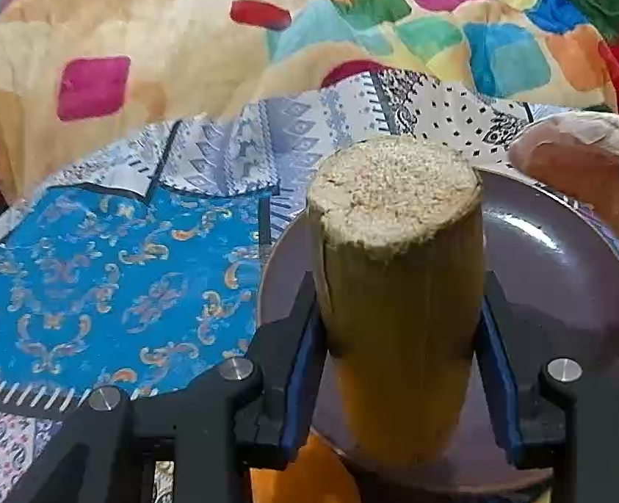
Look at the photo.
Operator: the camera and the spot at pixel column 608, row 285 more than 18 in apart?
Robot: No
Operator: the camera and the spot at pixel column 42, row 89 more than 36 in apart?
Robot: No
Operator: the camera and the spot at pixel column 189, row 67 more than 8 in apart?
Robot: Yes
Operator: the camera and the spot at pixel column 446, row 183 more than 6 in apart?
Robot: No
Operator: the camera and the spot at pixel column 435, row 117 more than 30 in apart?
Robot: No
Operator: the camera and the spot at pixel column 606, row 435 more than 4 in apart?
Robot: No
